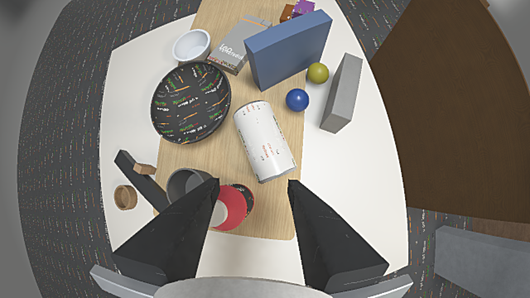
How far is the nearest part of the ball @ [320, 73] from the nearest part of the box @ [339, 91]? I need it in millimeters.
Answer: 11
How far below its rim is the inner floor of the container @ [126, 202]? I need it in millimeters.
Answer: 19
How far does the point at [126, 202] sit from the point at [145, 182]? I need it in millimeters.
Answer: 91
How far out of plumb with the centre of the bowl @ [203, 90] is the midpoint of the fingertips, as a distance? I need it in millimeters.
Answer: 197
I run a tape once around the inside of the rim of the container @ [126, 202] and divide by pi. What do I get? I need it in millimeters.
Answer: 45
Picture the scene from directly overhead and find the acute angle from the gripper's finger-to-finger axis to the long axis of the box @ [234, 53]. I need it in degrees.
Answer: 60
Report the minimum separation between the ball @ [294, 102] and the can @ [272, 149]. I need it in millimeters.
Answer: 29
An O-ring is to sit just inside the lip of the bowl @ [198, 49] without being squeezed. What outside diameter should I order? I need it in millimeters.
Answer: 77
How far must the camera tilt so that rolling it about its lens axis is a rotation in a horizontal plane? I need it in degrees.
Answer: 10
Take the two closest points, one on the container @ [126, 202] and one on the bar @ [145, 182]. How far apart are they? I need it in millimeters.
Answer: 17
